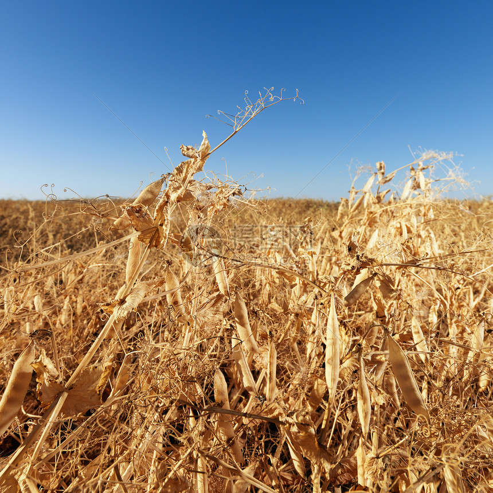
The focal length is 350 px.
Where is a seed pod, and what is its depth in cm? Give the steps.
Location: (332, 350)
Edges: (332, 398), (333, 293)
Apparent size = √((333 − 332)² + (398 − 293)²) = 105 px
Actual size ≈ 6.3 cm
Distance = focal length × actual size / apparent size = 350 × 6.3 / 105 = 21.0 cm
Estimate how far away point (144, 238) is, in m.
0.222
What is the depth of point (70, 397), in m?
0.214
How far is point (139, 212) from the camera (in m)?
0.218
